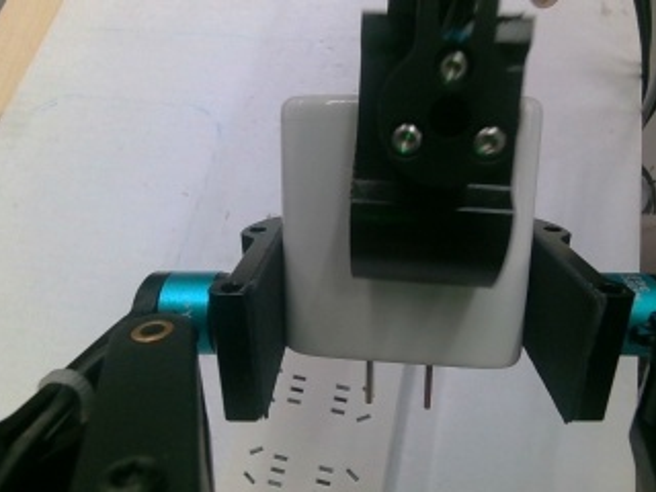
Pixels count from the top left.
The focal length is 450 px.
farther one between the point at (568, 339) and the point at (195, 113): the point at (195, 113)
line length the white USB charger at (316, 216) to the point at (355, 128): 2 centimetres
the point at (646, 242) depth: 39 centimetres
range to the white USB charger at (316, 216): 9 centimetres
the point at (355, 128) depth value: 9 centimetres
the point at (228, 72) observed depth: 37 centimetres
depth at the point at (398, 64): 7 centimetres
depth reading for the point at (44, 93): 40 centimetres
